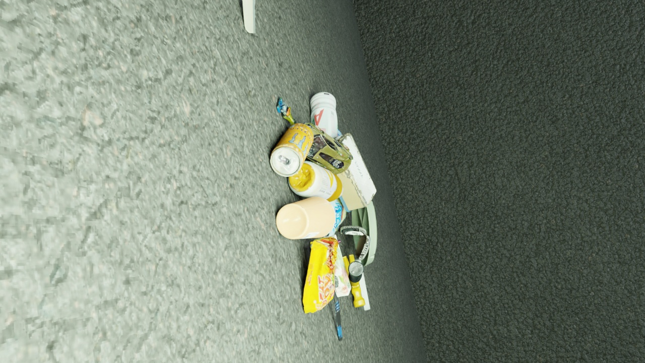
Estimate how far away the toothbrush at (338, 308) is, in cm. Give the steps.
Opposite edges: (335, 277), (341, 340)
Real size parallel to the image plane ≈ 12.9 cm
Size in pixels = √((341 - 335)² + (340 - 277)²) = 63 px
Focal length ≈ 460 px
Distance from the camera = focal length · real size / size in pixels = 460 · 12.9 / 63 = 94.2 cm
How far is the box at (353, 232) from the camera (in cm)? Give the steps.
Opposite edges: (343, 226), (361, 261)
Real size parallel to the image plane ≈ 9.9 cm
Size in pixels = √((361 - 343)² + (261 - 226)²) = 39 px
Distance from the camera = focal length · real size / size in pixels = 460 · 9.9 / 39 = 116.8 cm
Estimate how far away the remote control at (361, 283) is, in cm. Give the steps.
Opposite edges: (353, 255), (362, 306)
Real size parallel to the image plane ≈ 13.9 cm
Size in pixels = √((362 - 353)² + (306 - 255)²) = 52 px
Distance from the camera = focal length · real size / size in pixels = 460 · 13.9 / 52 = 123.0 cm
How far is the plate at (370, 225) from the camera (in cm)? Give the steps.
Opposite edges: (362, 208), (368, 264)
Real size parallel to the image plane ≈ 15.8 cm
Size in pixels = √((368 - 362)² + (264 - 208)²) = 56 px
Distance from the camera = focal length · real size / size in pixels = 460 · 15.8 / 56 = 129.8 cm
